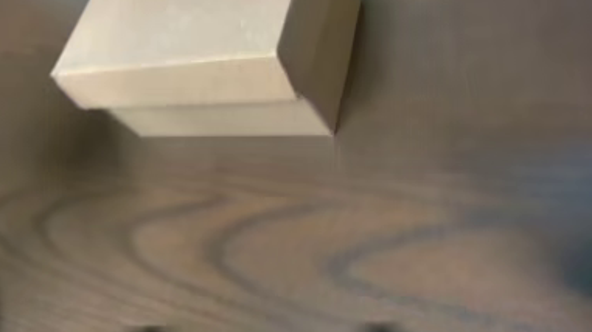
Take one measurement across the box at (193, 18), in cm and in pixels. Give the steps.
True size ≈ 21.5 cm
Opposite edges: (81, 18), (355, 18)
Size in the image = 355 − 81 = 274 px
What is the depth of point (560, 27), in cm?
33.2
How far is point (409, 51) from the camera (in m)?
0.378
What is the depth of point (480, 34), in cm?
35.6
